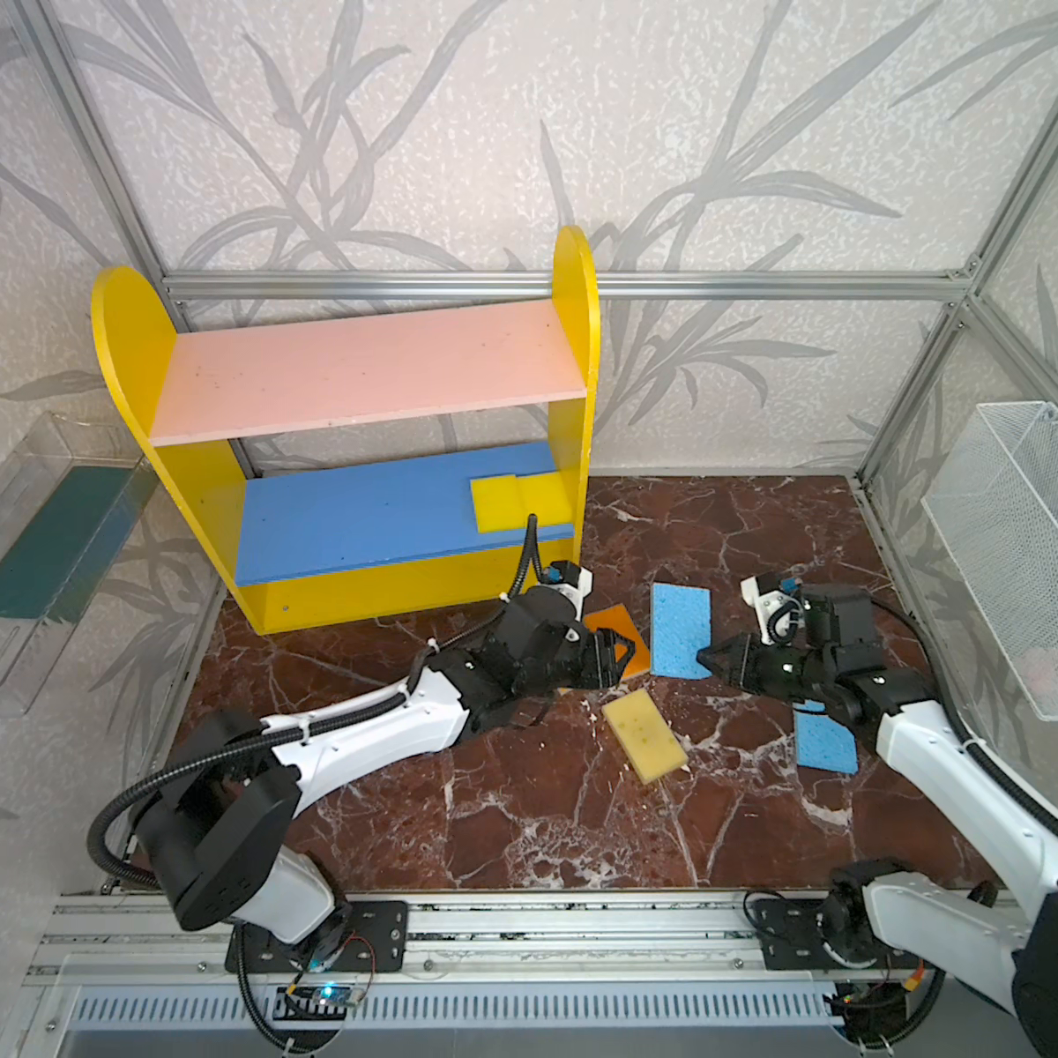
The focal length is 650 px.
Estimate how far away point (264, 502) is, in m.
0.995
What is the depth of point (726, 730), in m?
0.922
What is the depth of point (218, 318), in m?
1.023
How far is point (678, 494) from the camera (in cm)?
121.5
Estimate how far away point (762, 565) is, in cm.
111.6
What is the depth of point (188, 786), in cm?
45.0
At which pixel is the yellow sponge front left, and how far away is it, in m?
(499, 507), 0.963 m
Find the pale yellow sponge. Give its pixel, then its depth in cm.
(637, 727), 90.2 cm
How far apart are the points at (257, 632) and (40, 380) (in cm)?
44.6
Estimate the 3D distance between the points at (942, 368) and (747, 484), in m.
0.361
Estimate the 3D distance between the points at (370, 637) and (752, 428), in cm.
78.2
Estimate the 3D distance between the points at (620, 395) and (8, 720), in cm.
96.6
